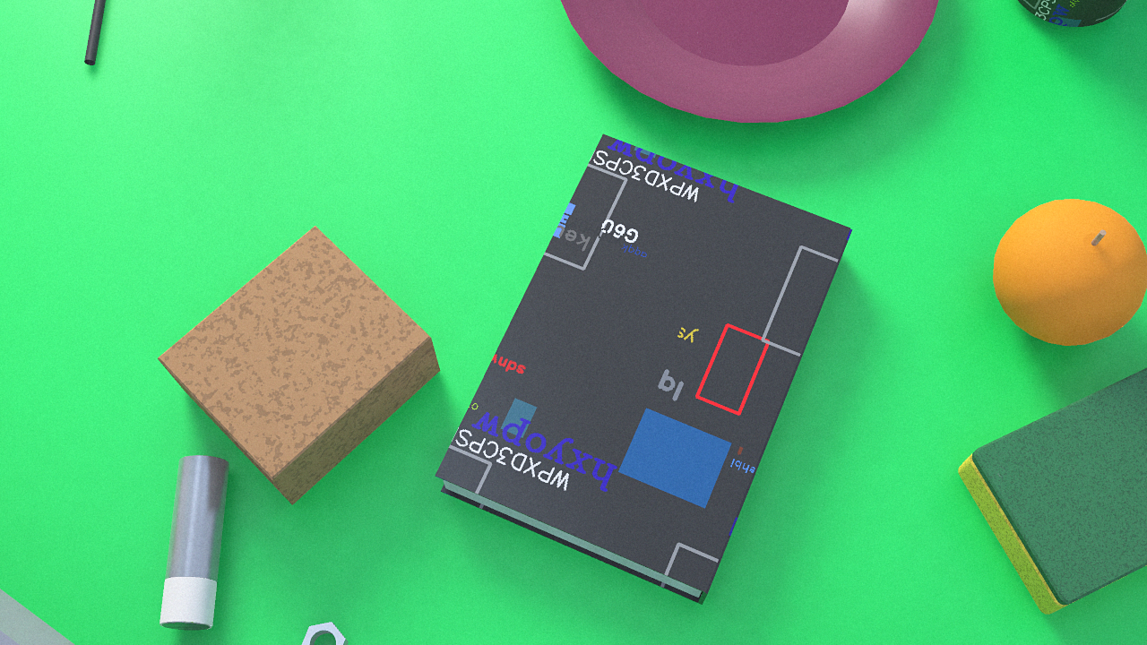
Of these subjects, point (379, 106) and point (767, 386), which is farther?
point (379, 106)

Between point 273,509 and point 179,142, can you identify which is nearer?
point 273,509

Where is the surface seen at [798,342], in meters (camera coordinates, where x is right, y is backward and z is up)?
(0.097, -0.571, -0.009)

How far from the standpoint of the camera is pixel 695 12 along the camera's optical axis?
2.171ft

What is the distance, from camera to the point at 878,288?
0.609 m

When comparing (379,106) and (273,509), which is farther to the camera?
(379,106)

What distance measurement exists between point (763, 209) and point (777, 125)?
66 mm

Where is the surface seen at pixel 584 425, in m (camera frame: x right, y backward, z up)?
(0.005, -0.557, -0.043)

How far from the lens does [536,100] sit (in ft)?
2.123

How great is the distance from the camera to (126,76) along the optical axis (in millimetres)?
653

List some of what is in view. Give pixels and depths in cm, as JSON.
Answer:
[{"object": "box", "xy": [303, 363], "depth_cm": 55.1}, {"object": "book", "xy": [646, 366], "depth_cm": 56.7}]

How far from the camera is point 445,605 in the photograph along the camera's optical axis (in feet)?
1.821

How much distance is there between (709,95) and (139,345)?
289 millimetres

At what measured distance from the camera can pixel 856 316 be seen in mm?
604

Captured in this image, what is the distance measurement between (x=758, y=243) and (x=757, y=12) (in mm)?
141

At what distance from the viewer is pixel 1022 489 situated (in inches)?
21.43

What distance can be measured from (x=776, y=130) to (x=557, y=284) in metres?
0.143

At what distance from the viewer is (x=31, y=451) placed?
0.580 meters
